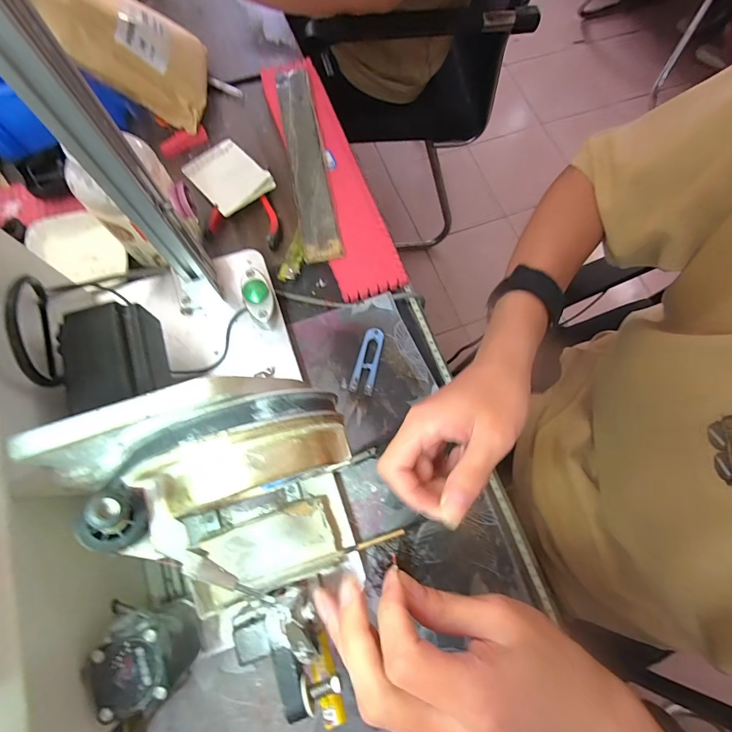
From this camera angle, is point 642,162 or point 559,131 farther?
point 559,131

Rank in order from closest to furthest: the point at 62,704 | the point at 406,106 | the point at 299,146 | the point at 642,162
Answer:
the point at 62,704, the point at 642,162, the point at 299,146, the point at 406,106

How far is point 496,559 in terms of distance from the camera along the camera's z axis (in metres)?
0.355

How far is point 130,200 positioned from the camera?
25.4 cm

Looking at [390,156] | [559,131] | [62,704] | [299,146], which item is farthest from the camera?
[559,131]

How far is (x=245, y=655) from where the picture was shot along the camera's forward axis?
0.219m

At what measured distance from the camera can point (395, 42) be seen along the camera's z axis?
2.066ft

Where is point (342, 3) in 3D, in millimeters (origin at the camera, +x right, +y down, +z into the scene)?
(-23, -363, 384)

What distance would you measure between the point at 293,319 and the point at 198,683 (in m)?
0.336

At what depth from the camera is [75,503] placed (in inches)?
10.25

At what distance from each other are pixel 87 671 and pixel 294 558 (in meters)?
0.146

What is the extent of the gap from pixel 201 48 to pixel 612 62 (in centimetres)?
165.0

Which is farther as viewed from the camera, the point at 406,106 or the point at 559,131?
the point at 559,131

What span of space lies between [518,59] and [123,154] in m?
1.627

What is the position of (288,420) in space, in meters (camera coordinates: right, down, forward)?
(-0.038, 0.027, 0.188)

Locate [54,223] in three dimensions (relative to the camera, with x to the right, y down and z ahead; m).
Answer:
(-0.334, -0.153, 0.410)

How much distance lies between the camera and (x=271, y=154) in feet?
1.508

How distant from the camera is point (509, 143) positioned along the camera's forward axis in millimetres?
1354

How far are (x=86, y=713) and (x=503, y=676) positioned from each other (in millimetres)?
244

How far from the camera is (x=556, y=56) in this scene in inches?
55.50

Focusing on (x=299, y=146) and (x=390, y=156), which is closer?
(x=299, y=146)

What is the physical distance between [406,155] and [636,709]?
4.363 ft

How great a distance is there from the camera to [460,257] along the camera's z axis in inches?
48.56
